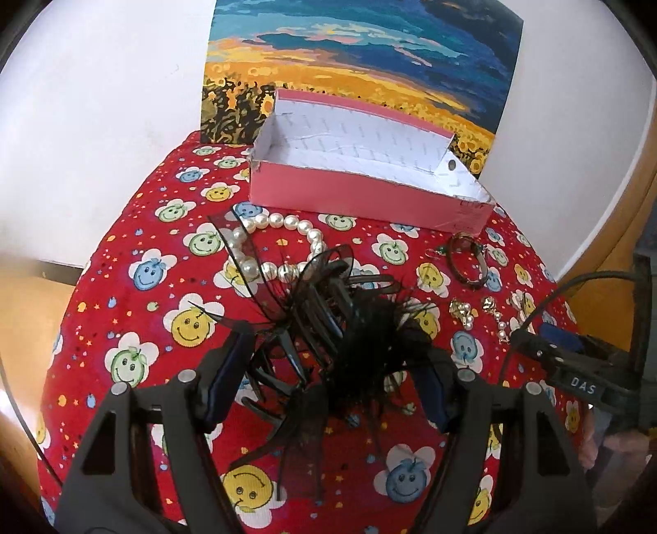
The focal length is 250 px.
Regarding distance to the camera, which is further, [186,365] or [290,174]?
[290,174]

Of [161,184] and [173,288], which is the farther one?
[161,184]

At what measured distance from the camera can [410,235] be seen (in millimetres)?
246

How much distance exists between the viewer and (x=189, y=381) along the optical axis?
0.07 metres

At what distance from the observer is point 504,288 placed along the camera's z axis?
8.86 inches

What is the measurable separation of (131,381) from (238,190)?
203mm

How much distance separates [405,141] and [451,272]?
0.739 feet

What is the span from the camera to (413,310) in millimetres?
180

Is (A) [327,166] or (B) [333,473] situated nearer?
(B) [333,473]

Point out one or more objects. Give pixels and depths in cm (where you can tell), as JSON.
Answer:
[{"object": "black feathered hair clip", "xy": [349, 328]}, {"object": "pink open box", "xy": [361, 197], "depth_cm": 22.6}, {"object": "pearl bracelet", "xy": [279, 242]}, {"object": "red smiley cloth", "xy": [136, 320], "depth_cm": 13.0}]

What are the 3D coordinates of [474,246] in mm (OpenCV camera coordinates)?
(164, -18, 243)

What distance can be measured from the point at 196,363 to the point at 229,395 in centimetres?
6.8

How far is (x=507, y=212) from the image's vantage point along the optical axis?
0.52 meters

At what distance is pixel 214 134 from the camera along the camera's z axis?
1.031 feet

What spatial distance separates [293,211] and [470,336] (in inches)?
7.61

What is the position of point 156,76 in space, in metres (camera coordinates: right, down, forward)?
(-0.282, -0.311, 0.261)

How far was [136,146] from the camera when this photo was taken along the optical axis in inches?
13.47

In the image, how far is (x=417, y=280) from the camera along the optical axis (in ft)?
0.68
